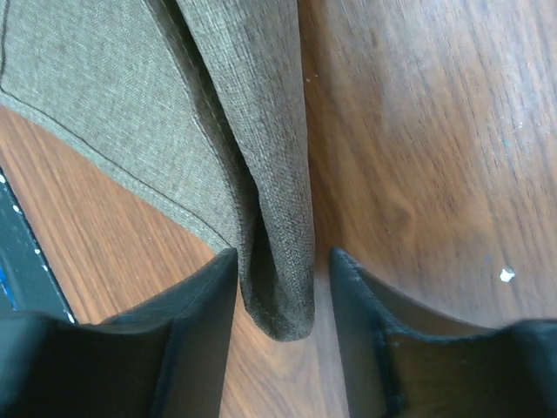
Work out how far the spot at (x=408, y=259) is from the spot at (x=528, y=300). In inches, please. around 1.8 inches
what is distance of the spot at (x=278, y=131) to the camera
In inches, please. around 4.2 inches
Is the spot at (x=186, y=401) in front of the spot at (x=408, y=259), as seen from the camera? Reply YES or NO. YES
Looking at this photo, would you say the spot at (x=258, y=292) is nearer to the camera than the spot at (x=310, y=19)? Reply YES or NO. NO
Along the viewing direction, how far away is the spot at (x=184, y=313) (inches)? around 3.1 inches
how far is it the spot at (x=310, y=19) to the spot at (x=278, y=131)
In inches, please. around 2.1 inches
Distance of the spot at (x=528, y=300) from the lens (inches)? around 5.1 inches
